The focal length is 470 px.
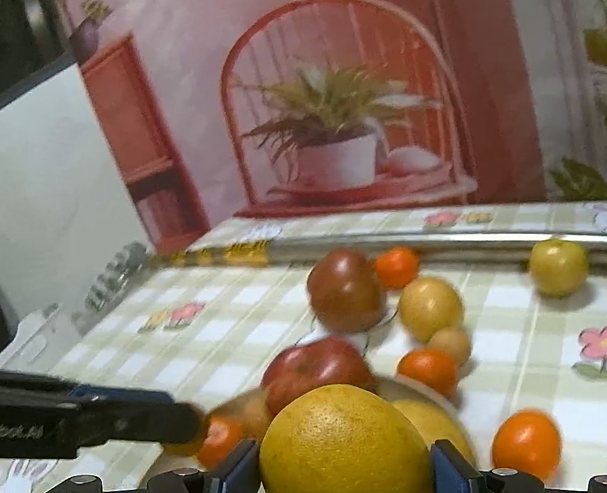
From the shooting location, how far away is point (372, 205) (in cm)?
81.3

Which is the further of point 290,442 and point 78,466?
point 78,466

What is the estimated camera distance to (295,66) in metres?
0.75

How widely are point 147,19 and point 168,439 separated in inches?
33.55

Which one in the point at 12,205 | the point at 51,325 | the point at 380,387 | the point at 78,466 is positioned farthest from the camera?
the point at 12,205

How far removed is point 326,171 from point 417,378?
0.60 meters

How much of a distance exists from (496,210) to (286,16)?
46.7 centimetres

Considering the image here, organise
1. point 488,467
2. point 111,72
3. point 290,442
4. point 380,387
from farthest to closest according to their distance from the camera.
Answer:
point 111,72
point 380,387
point 488,467
point 290,442

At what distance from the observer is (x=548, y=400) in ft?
0.77

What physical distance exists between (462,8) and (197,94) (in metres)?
0.49

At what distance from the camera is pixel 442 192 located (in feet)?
2.45

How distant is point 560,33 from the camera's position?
0.55m

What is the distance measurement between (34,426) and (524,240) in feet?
1.19

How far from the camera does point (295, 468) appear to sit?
0.12m

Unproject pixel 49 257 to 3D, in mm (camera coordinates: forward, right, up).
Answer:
(1444, -865, 0)

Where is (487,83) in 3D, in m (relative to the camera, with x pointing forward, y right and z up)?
(0.636, 0.262, 0.252)

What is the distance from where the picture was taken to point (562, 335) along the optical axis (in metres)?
0.28

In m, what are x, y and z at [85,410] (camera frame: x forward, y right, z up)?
(0.157, -0.084, -0.058)

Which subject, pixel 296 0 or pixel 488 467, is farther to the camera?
pixel 296 0

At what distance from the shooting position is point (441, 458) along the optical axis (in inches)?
4.52

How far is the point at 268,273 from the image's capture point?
52.7 centimetres

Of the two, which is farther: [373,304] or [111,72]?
[111,72]

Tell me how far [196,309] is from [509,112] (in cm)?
51.9
